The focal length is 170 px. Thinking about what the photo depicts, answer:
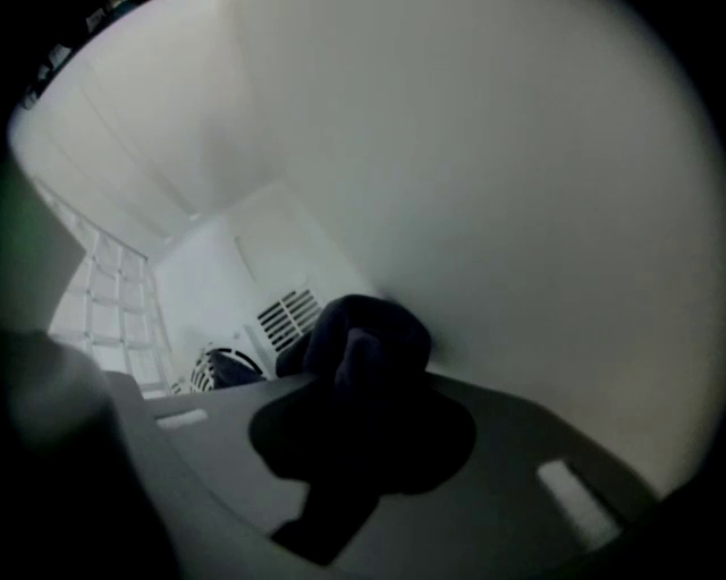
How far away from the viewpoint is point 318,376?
91mm

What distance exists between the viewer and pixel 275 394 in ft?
0.204

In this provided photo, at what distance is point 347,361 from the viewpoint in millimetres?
94

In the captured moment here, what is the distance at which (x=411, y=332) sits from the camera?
0.344ft

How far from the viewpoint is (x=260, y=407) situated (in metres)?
0.051

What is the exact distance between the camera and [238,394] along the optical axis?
5.5 centimetres
